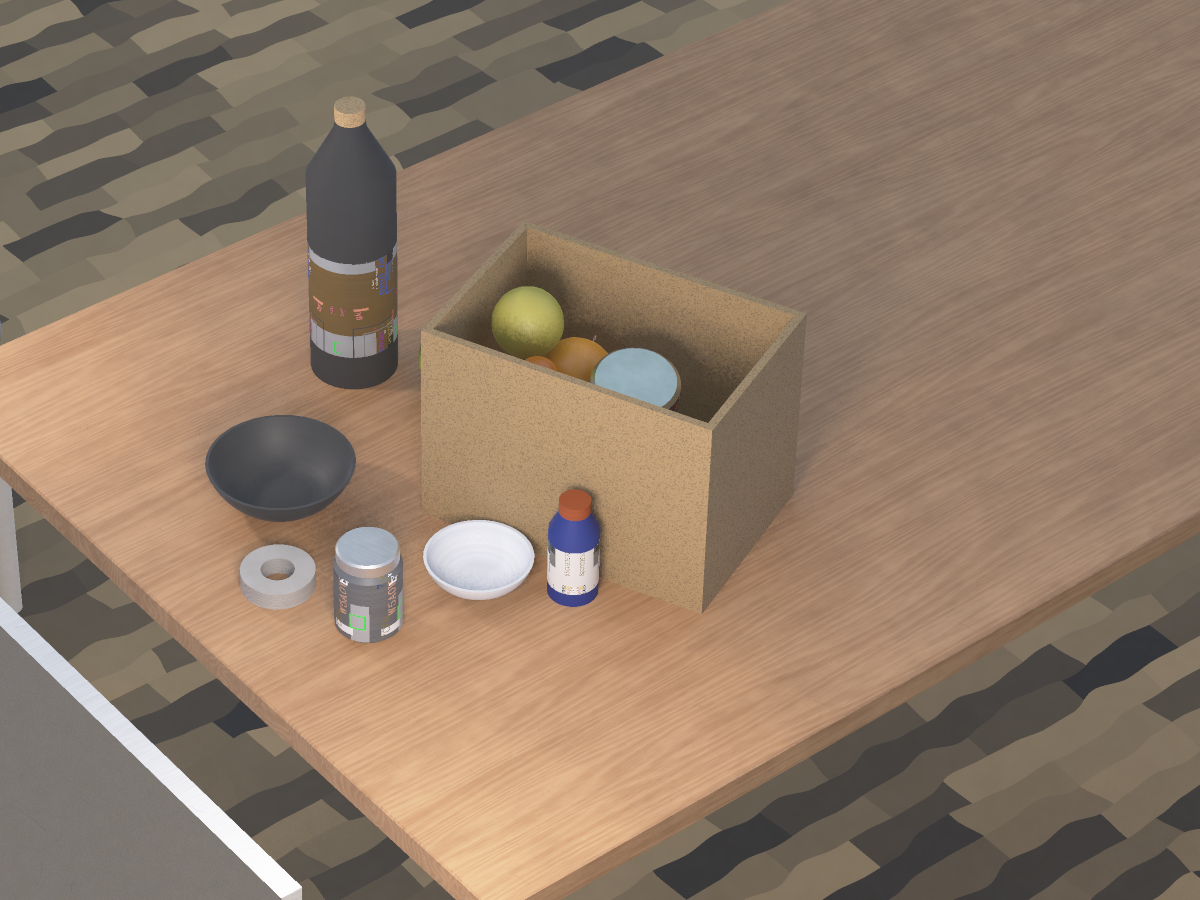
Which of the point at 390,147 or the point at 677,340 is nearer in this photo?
the point at 677,340

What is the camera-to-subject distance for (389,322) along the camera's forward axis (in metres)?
3.767

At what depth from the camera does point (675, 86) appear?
13.883 ft

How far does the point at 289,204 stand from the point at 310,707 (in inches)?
90.72

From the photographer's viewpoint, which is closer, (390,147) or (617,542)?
(617,542)

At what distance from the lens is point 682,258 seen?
3981mm

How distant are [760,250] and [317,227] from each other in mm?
540

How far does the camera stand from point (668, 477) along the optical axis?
136.46 inches

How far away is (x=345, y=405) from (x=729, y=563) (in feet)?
1.479

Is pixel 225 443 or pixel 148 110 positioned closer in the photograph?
pixel 225 443

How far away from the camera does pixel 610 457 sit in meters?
3.487

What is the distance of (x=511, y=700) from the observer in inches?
135.77

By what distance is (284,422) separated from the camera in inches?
145.23

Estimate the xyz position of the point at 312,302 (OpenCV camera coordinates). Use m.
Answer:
(-0.284, -0.146, 3.756)

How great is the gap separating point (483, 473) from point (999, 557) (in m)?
0.498

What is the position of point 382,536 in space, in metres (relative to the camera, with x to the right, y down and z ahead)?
(-0.199, 0.079, 3.474)

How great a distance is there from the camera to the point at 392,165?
368.1 centimetres
